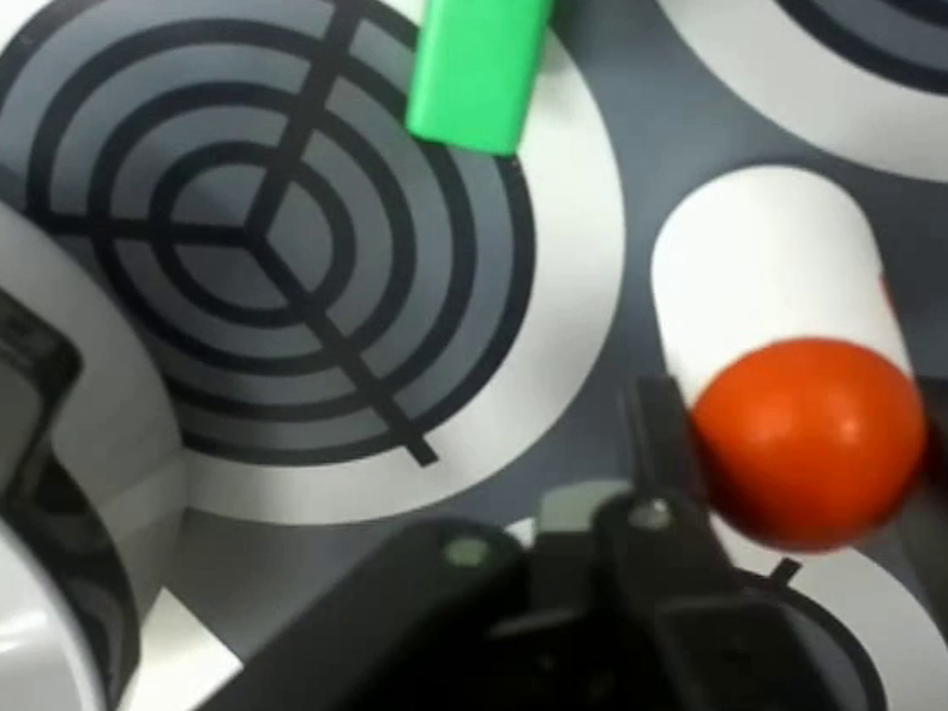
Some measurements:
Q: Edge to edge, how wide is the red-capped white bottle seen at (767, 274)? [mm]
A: 30 millimeters
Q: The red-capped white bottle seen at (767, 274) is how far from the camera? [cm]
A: 16.8 centimeters
